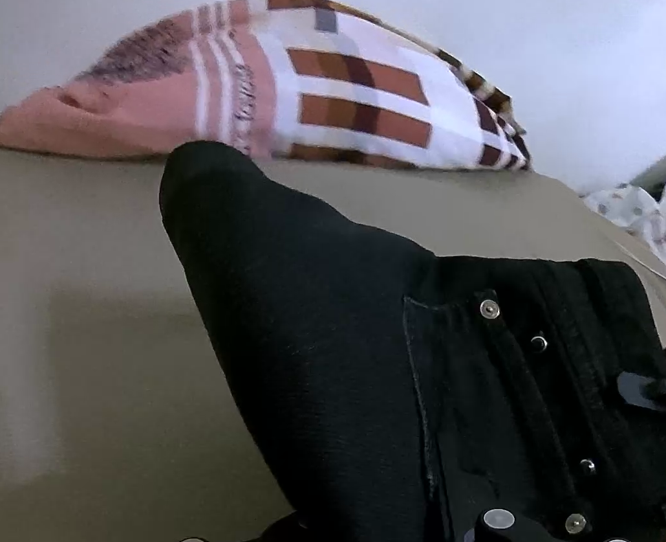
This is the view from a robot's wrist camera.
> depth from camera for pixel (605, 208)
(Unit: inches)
32.5 inches
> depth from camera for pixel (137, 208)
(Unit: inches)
12.8 inches
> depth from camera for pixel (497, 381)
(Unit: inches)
5.0 inches
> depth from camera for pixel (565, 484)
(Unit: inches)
4.1 inches
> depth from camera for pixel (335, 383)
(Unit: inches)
3.5 inches
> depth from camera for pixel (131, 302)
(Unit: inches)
10.2 inches
